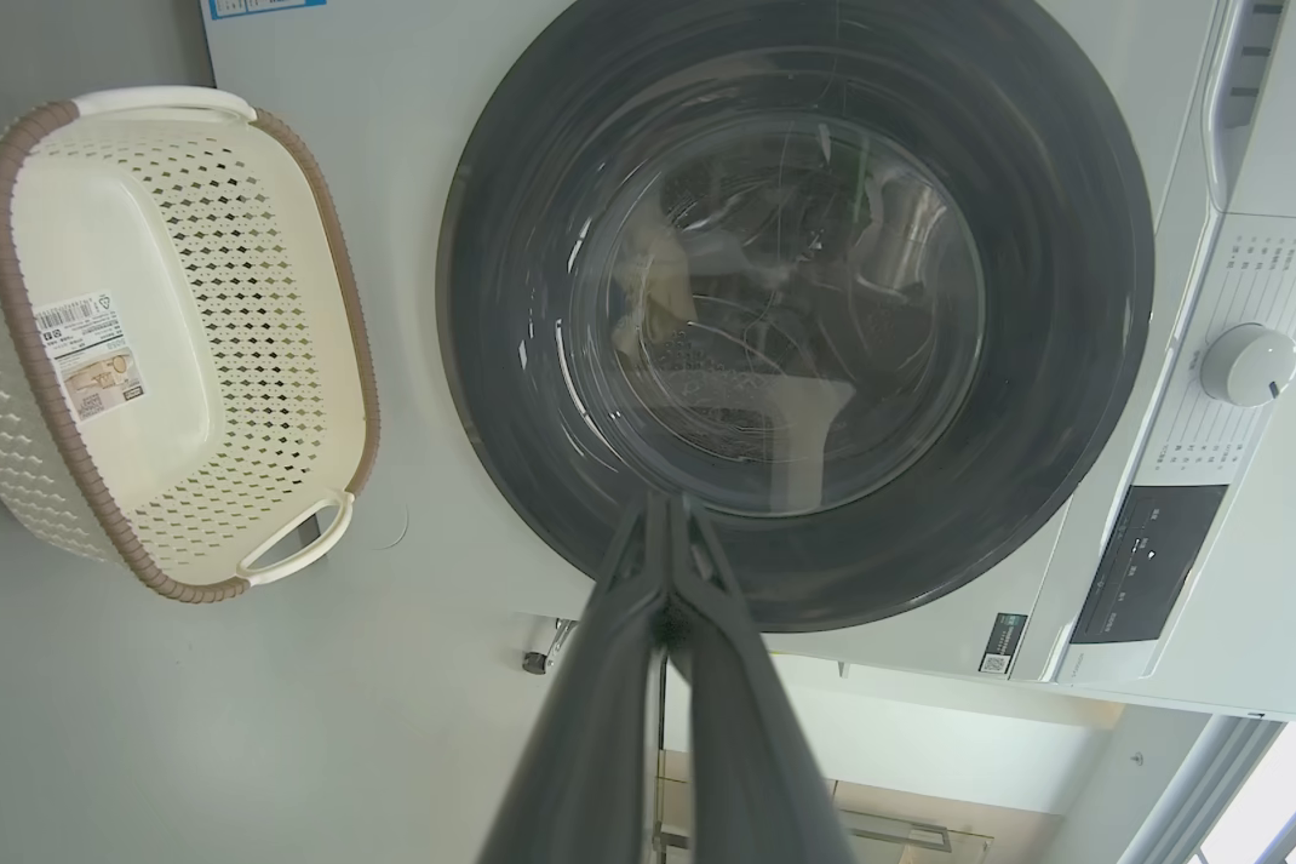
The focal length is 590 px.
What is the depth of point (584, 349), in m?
0.483
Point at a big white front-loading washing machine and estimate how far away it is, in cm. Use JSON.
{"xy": [853, 264], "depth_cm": 42.2}
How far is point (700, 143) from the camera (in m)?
0.402
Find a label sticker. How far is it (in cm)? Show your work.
Location: (89, 353)
Edge pixels: (69, 300), (112, 408)
Size in pixels = sqrt((112 - 69)^2 + (408 - 300)^2) = 116 px
Real size: about 7.9 cm
Depth = focal length * real size / size in pixels = 590 * 7.9 / 116 = 40.2 cm
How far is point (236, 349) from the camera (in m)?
0.467
